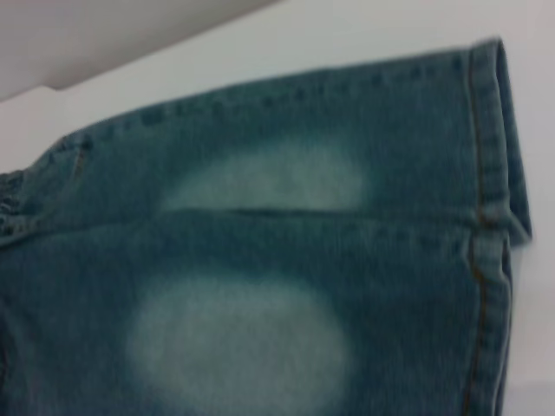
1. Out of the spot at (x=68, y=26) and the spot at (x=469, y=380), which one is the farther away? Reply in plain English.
Out of the spot at (x=68, y=26) and the spot at (x=469, y=380), the one further from the camera is the spot at (x=68, y=26).
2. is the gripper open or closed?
can't tell, the gripper isn't visible in this photo.
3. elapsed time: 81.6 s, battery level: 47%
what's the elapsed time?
81.6 s
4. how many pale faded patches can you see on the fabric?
two patches
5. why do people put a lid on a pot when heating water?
it keeps the heat in so the water boils faster.
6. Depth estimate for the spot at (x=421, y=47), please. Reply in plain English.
In this image, the depth of the spot at (x=421, y=47) is roughly 381 millimeters.
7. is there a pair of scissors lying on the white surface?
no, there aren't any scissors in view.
